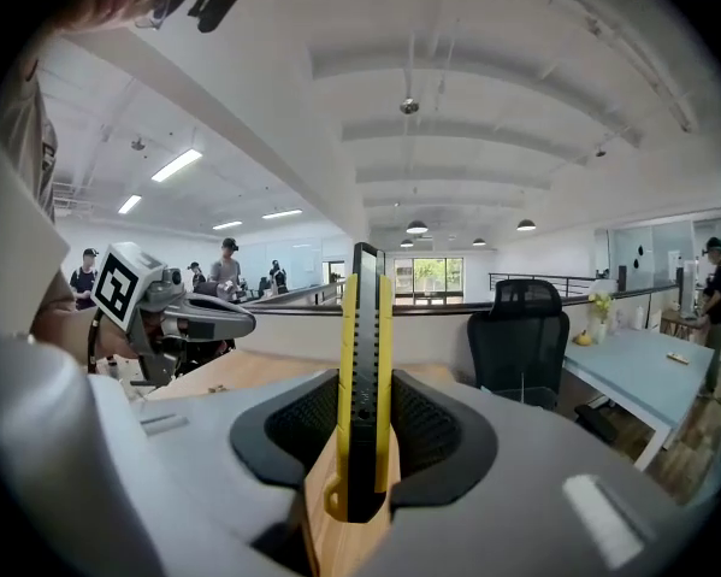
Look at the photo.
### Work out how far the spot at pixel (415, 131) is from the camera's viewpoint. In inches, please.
Looks like 101.2 in.

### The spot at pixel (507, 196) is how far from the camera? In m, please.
Somewhere near 4.390 m.

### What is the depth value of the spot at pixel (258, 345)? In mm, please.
986 mm from the camera.

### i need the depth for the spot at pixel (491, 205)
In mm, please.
4690 mm or so.

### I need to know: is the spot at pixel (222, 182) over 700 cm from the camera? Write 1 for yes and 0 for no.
0

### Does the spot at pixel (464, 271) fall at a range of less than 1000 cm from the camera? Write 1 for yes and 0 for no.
1

